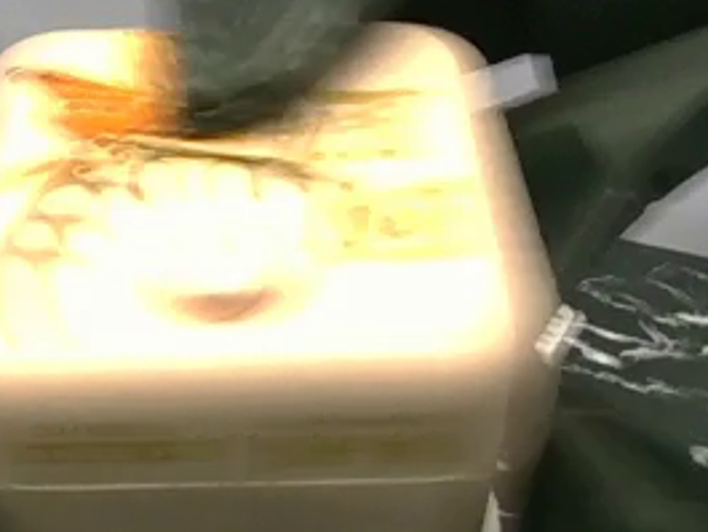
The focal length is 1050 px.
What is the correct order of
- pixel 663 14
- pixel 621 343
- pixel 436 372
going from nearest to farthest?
pixel 436 372 → pixel 663 14 → pixel 621 343

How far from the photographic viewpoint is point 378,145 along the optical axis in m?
0.106

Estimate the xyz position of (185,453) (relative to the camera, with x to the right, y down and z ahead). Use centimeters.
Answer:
(-1.5, 1.7, 9.4)

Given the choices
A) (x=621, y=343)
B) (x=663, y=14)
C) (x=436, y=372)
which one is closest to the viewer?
(x=436, y=372)

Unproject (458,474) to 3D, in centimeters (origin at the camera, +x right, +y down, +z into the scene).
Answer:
(0.9, 1.9, 9.9)

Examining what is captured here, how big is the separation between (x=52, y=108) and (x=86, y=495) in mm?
41

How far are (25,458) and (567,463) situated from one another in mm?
60

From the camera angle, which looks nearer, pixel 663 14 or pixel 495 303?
pixel 495 303

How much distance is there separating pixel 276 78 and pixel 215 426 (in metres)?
0.036

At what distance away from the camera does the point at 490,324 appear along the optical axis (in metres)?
0.092

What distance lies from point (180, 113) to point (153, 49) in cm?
1.4

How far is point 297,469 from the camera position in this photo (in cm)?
9.7

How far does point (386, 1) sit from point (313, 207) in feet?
0.101

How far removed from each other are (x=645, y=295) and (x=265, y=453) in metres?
0.749

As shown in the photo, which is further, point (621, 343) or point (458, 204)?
point (621, 343)

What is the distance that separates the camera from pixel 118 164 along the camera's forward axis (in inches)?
4.08

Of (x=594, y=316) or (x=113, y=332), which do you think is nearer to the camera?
(x=113, y=332)

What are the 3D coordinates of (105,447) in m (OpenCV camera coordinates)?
(-0.022, 0.016, 0.093)

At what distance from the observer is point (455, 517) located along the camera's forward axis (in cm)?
10.4

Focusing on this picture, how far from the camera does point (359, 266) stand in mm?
95

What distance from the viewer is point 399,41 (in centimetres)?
12.0

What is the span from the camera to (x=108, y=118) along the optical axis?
4.30 inches

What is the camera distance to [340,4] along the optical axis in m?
0.111
